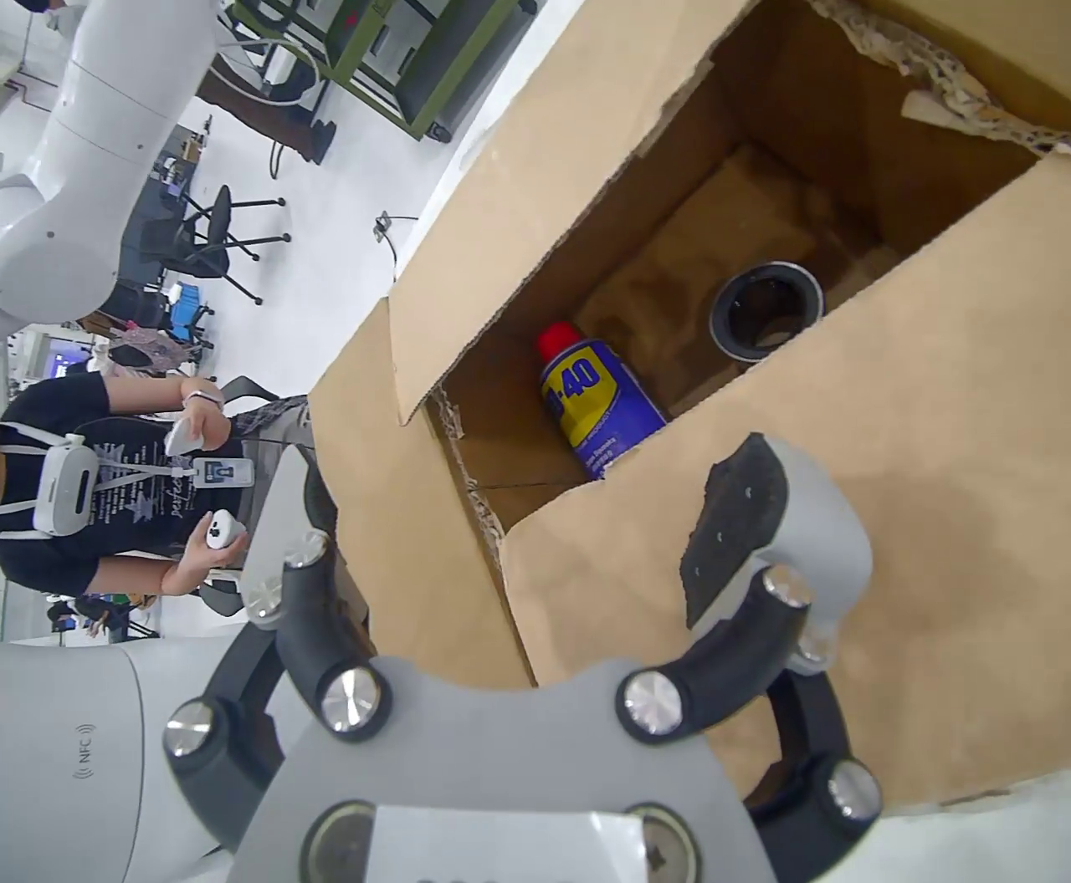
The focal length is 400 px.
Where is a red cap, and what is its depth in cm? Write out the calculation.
Pixel: (559, 340)
Edges: (538, 351), (575, 326)
Apparent span = sqrt((575 - 538)^2 + (351 - 326)^2) = 45 px
Actual span ≈ 3.4 cm
Depth = focal length * actual span / apparent span = 400 * 3.4 / 45 = 30.2 cm
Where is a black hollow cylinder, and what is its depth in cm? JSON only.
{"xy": [766, 308], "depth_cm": 22.6}
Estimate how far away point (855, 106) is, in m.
0.14
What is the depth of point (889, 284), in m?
0.09
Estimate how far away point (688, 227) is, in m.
0.29
